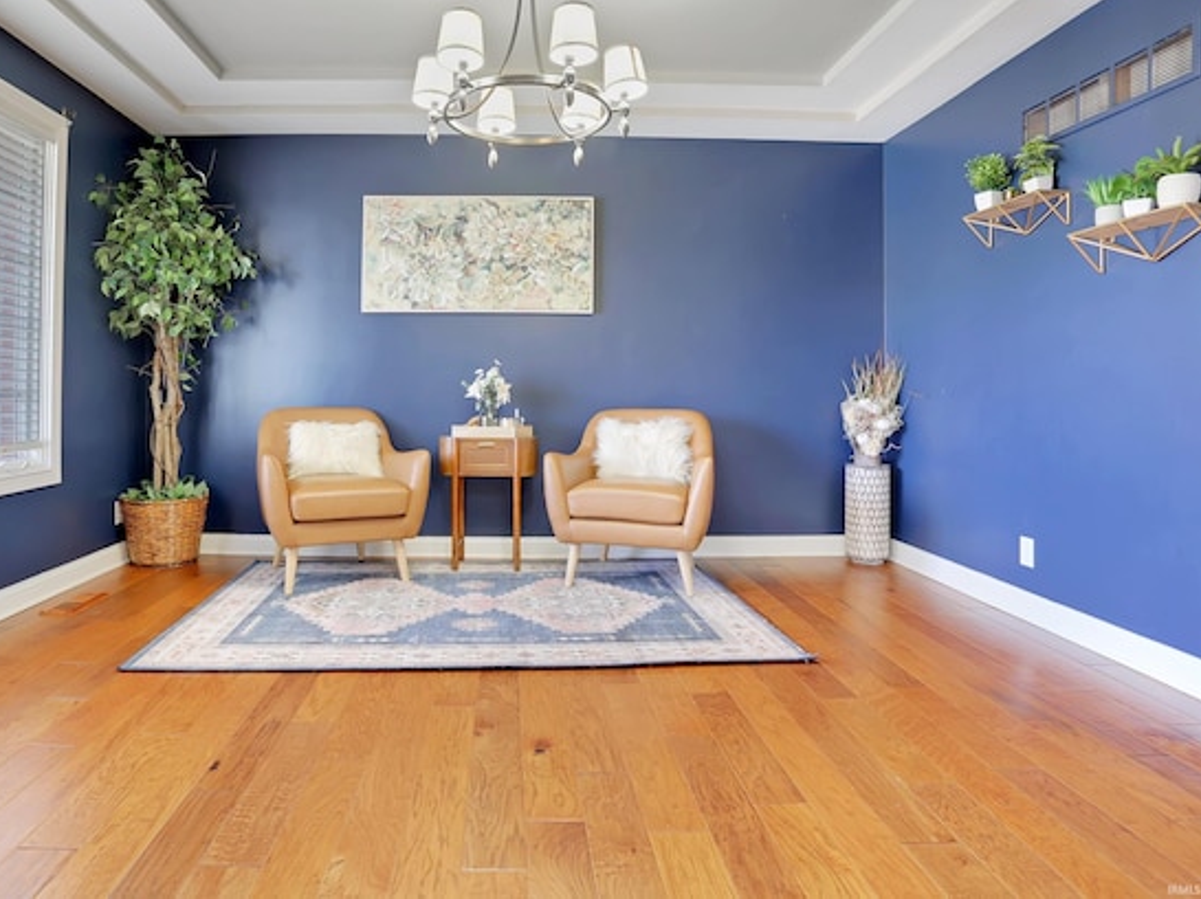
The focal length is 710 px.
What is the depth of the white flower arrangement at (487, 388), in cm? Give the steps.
Opposite edges: (474, 369), (501, 420)
Actual size ≈ 31.1 cm
Size in the image = √((501 − 474)² + (420 − 369)²) = 58 px
Distance from the camera = focal length × actual size ÷ size in the image = 710 × 31.1 ÷ 58 = 380.7 cm
